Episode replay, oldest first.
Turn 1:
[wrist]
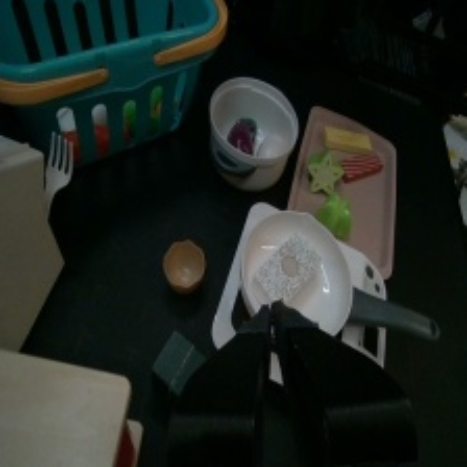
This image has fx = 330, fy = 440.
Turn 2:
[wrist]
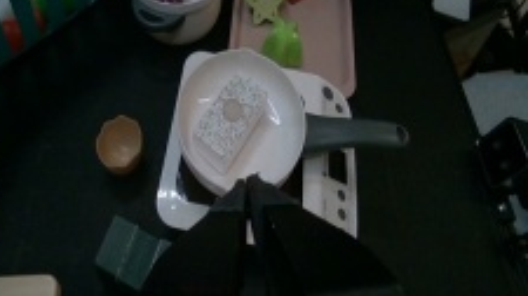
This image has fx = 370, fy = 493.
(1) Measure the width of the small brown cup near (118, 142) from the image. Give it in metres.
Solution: 0.045
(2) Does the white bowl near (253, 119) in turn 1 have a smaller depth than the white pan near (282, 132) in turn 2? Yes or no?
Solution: no
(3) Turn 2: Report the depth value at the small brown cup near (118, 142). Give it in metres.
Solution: 0.363
